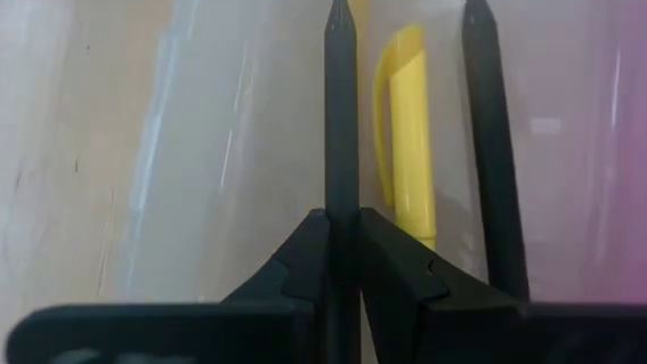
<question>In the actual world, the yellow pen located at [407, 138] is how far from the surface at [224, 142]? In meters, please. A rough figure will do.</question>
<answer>0.06 m</answer>
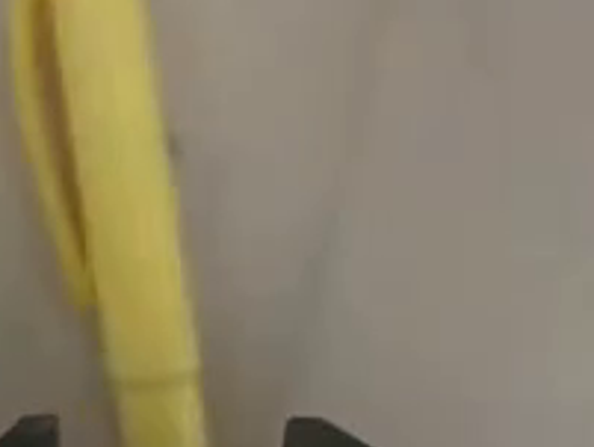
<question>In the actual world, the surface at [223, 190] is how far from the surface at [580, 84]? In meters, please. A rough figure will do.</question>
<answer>0.05 m</answer>
